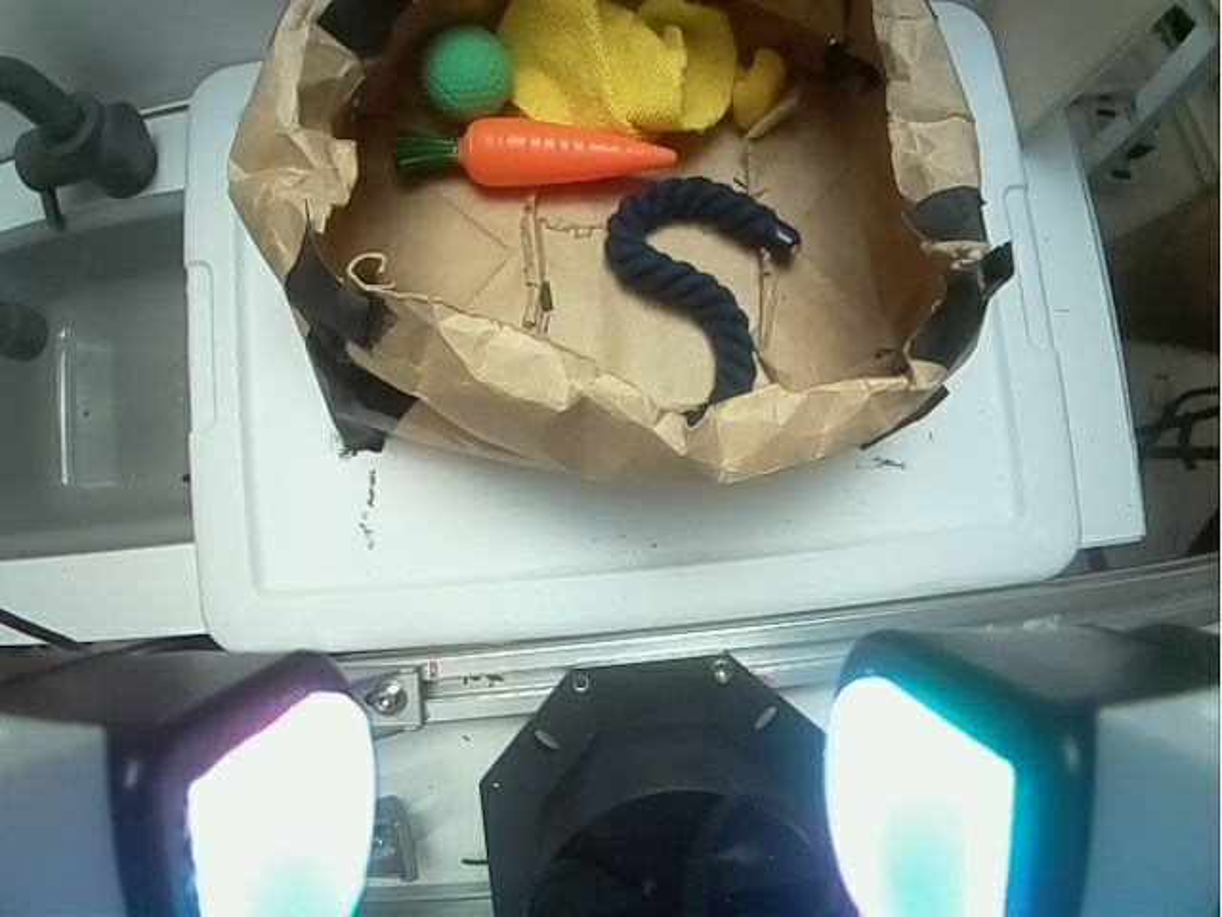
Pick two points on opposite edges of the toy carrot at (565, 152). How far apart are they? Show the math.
Actual size ≈ 12.5 cm
Opposite edges: (392, 152), (674, 152)
Size in pixels = 674 - 392 = 282 px
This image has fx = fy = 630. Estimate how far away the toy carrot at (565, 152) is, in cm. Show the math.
Distance from the camera = focal length · actual size / size in pixels = 630 · 12.5 / 282 = 27.9 cm
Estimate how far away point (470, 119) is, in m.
0.27
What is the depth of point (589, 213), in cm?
28.8
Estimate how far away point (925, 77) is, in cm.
18.9
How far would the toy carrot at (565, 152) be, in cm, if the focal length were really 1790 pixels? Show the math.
Distance from the camera = focal length · actual size / size in pixels = 1790 · 12.5 / 282 = 79.3 cm
